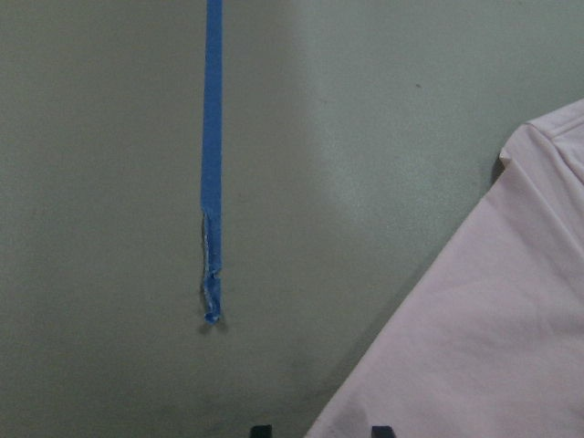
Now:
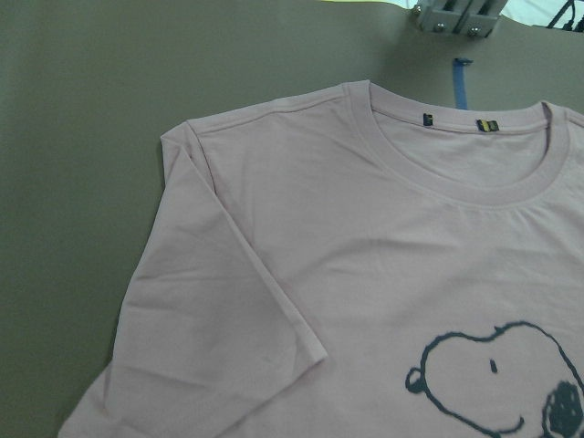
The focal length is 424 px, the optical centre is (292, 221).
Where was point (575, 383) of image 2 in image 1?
out of view
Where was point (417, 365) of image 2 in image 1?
out of view
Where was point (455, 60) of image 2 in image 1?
out of view
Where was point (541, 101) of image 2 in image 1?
out of view
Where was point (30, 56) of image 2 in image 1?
[291, 60]
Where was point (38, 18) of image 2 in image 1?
[281, 16]
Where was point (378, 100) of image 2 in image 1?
out of view
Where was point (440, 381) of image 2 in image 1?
out of view
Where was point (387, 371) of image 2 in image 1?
out of view
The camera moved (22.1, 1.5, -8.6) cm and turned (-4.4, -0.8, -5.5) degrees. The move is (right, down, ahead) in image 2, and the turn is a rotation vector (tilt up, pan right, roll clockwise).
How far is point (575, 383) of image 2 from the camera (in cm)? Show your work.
Match in image 1: out of view, so can't triangulate
Depth: about 27.7 cm
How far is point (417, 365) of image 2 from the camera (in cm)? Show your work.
Match in image 1: out of view, so can't triangulate
Depth: about 27.1 cm
